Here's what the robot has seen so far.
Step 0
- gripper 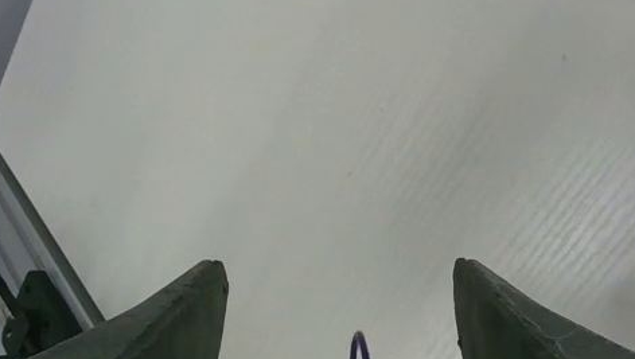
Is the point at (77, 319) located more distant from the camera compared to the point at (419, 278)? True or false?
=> True.
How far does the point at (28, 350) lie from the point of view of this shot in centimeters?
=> 41.1
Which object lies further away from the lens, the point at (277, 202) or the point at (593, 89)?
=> point at (277, 202)
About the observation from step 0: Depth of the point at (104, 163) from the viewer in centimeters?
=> 40.8
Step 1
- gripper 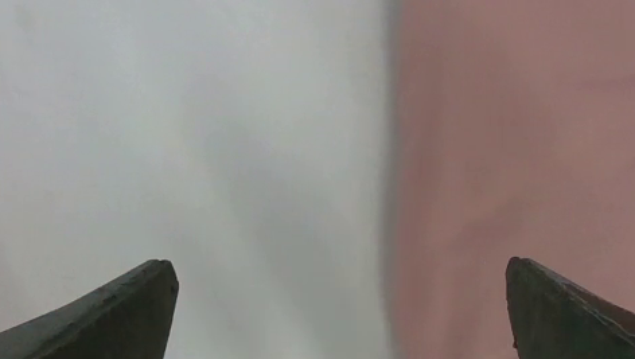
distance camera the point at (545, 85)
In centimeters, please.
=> 23.3
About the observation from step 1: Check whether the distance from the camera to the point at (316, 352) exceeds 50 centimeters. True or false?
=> False.
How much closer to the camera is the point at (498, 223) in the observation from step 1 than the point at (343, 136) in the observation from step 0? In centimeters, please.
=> 5.0
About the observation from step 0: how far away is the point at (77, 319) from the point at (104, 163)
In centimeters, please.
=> 10.7
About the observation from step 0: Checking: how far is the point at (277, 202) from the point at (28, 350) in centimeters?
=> 24.0
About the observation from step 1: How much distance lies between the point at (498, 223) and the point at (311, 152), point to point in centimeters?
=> 8.9
